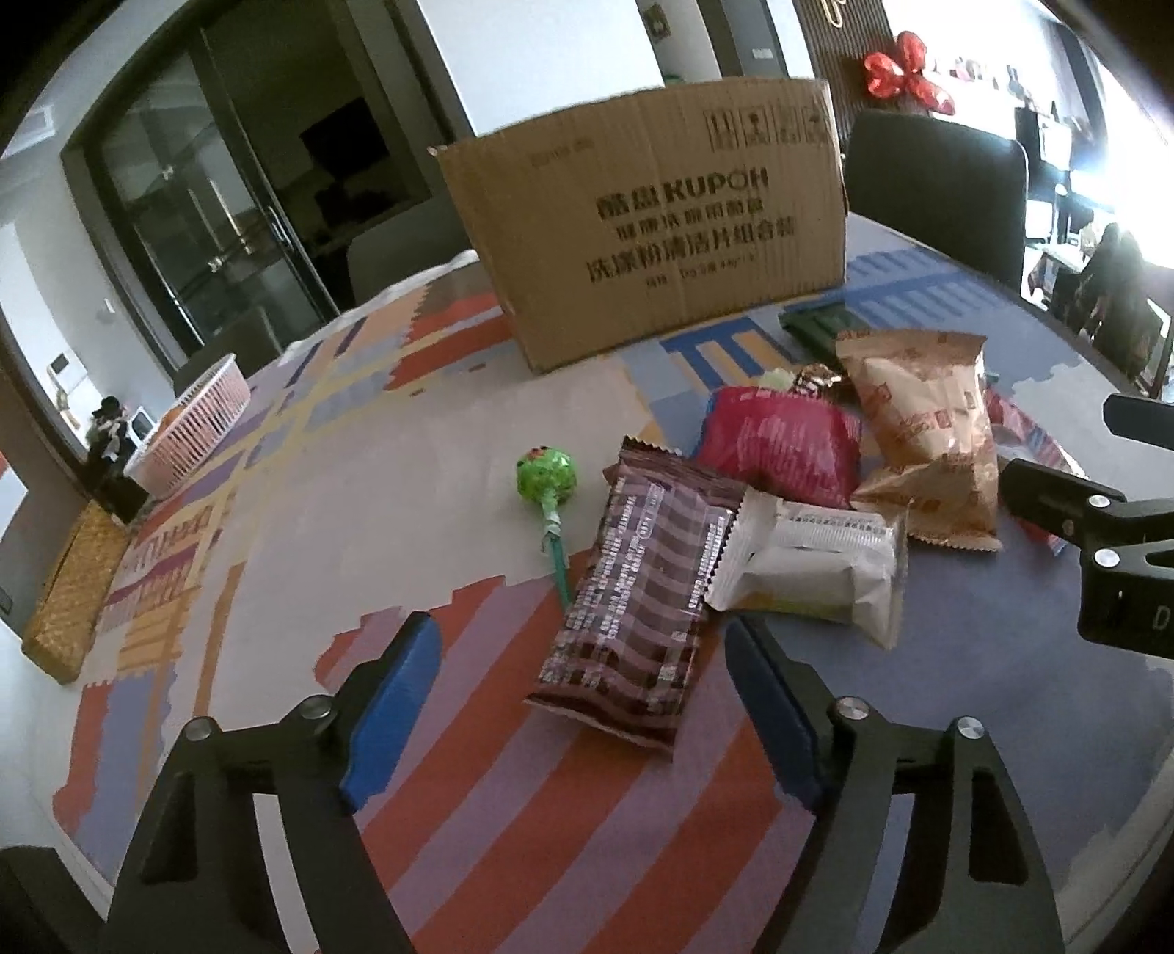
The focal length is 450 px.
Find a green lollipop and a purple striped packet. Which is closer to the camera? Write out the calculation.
Green lollipop: pixel (548, 478), depth ≈ 17.9 cm
Purple striped packet: pixel (617, 667), depth ≈ 12.1 cm
Comparison: 12.1 < 17.9
Closer: purple striped packet
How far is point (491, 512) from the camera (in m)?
0.204
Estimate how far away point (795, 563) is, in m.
0.117
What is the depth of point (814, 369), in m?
0.177
